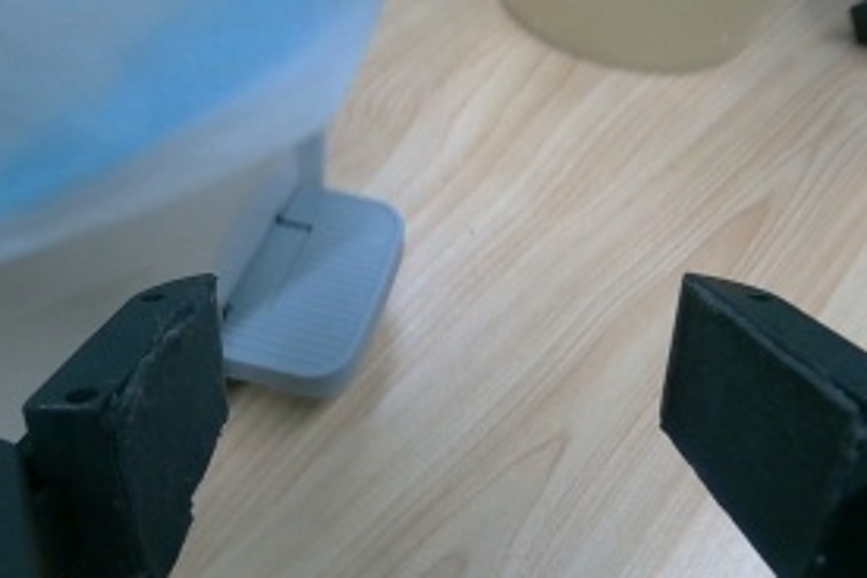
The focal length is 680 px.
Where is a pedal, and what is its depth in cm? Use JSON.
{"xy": [315, 284], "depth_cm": 19.5}
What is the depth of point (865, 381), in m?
0.074
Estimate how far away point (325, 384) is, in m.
0.182
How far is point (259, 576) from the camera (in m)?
0.181
